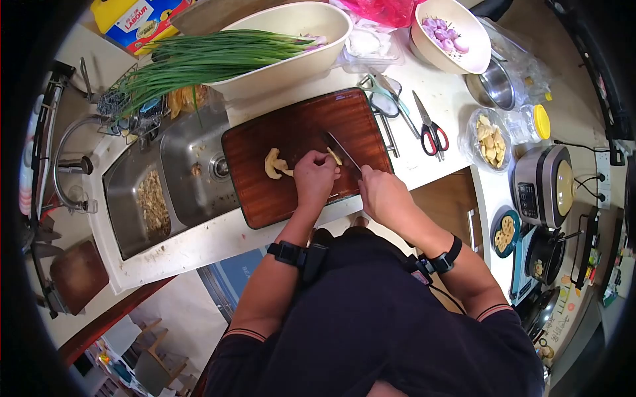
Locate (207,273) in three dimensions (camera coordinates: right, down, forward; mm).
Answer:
(-936, 548, 1283)

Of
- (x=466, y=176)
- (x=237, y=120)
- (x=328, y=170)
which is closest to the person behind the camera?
(x=328, y=170)

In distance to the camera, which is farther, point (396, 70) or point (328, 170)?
point (396, 70)

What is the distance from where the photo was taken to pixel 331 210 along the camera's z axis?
0.486 meters

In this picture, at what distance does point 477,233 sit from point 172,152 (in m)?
1.114

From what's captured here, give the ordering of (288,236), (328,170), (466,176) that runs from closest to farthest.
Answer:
1. (288,236)
2. (328,170)
3. (466,176)

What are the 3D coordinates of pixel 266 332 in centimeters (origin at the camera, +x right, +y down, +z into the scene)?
(-9.4, 19.3, 24.6)

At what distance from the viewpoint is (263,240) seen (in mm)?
482

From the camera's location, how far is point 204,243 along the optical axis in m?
0.474

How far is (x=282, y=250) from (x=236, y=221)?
0.697 ft

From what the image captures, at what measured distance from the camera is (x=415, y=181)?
0.493m

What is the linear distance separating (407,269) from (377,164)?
9.74 inches

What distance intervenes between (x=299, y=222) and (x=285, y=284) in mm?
110

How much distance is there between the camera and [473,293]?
26.0cm

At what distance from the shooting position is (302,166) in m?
0.386

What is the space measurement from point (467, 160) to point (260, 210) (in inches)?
22.63

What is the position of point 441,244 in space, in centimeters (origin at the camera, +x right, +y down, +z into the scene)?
(18.4, 7.1, 29.6)

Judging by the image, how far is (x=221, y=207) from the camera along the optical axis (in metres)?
0.639

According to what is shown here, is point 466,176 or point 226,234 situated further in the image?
point 466,176

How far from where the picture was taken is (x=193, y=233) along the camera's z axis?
469mm

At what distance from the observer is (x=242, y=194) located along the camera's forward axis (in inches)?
17.74

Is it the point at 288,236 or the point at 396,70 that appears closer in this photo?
the point at 288,236

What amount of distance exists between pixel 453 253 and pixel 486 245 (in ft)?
1.436
